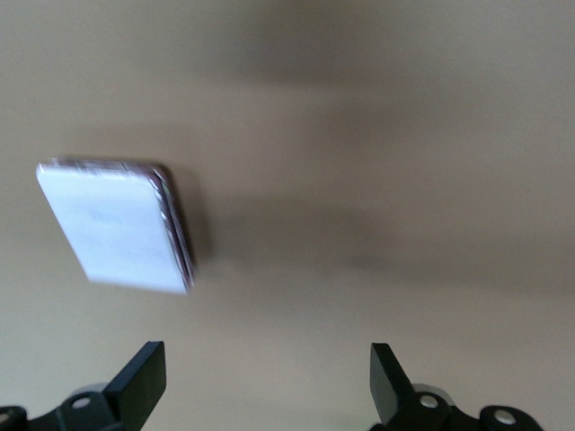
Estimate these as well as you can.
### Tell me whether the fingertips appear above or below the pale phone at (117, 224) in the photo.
below

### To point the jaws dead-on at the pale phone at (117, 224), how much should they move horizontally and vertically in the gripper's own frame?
9 cm to the left, 6 cm up

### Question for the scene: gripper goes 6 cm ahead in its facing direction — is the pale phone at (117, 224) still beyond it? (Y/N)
N

